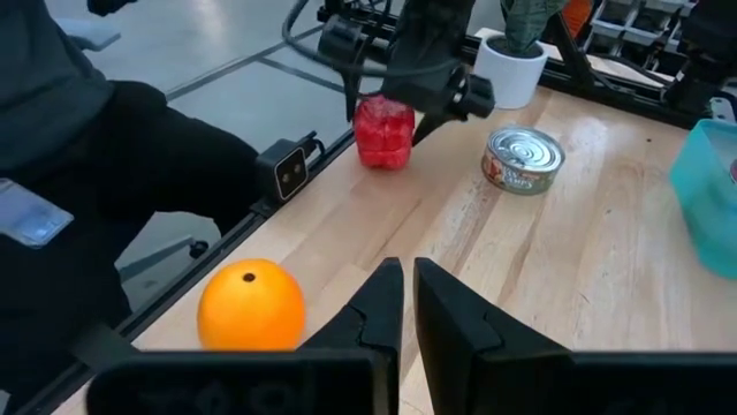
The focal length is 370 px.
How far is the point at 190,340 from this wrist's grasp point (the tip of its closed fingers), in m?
0.23

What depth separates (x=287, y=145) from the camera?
366 millimetres

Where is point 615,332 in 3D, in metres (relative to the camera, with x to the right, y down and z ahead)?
(0.203, 0.101, 0.303)

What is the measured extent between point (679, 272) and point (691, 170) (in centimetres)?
13.6

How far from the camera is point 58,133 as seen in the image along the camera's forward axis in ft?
1.28

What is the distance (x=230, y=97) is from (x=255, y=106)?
0.564 feet

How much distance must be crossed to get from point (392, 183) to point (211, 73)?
2218 millimetres

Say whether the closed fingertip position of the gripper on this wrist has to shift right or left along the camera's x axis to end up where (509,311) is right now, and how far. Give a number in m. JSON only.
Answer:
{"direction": "right", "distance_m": 0.108}

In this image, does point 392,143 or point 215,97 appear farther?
point 215,97

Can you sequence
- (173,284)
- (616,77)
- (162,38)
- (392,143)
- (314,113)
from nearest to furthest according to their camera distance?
(173,284)
(392,143)
(616,77)
(314,113)
(162,38)

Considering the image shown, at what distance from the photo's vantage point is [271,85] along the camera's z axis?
2181 mm

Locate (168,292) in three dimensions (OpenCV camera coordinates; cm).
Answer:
(-16.5, 6.7, 30.2)

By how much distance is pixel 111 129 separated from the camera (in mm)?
441

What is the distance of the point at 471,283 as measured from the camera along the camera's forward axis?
13.02 inches

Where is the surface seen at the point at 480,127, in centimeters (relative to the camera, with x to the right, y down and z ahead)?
(15.1, -11.2, 50.3)

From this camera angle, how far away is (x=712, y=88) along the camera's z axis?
0.50 m

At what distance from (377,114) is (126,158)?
31.8 cm

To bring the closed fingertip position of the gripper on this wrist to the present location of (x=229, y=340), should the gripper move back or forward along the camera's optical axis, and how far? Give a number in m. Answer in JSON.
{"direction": "forward", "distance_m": 0.108}

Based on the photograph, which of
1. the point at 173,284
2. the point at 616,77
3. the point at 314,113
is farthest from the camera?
the point at 314,113

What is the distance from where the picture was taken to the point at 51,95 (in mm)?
383

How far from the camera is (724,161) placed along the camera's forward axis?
1.204 feet

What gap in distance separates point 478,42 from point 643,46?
1.75 meters

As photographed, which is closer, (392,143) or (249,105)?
(392,143)

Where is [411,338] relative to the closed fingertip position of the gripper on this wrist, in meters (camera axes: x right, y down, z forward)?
(0.021, 0.077, 0.169)

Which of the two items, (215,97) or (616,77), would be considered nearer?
(616,77)

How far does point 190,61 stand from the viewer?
91.46 inches

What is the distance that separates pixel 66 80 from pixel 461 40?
0.41 metres
